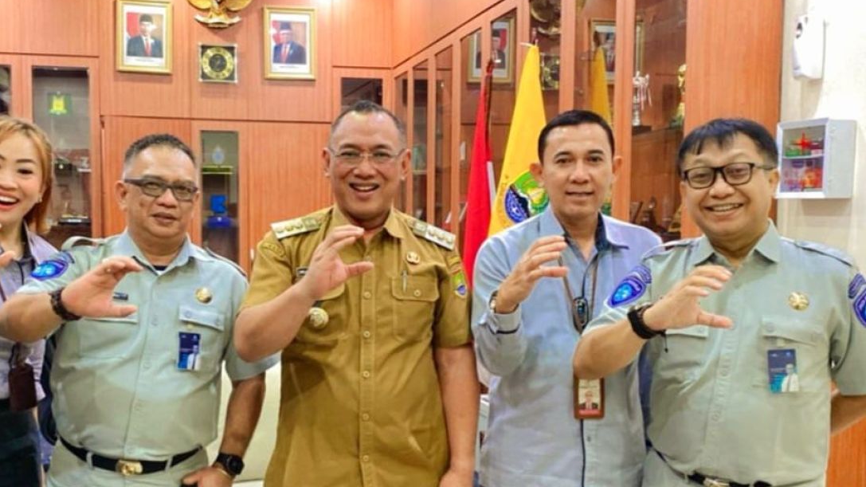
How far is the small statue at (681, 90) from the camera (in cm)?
294.7
